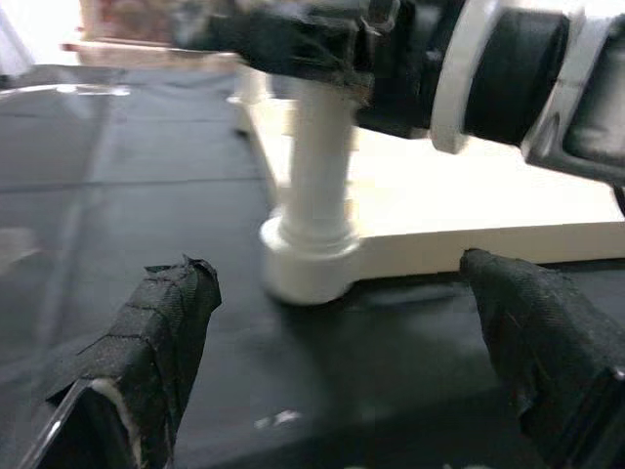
Does the spot at (540, 440) lie beyond 0.05 m of the camera?
Answer:
yes
Checking: how far is the spot at (437, 329) from my camera right now (meters)?
Answer:
0.216 m, roughly.
From the camera's point of view, is the spot at (309, 93) more than 0.39 m away?
Answer:
no
What's the distance to the spot at (240, 219) from the camera position (meters)?
Answer:
It's 0.299 m away.
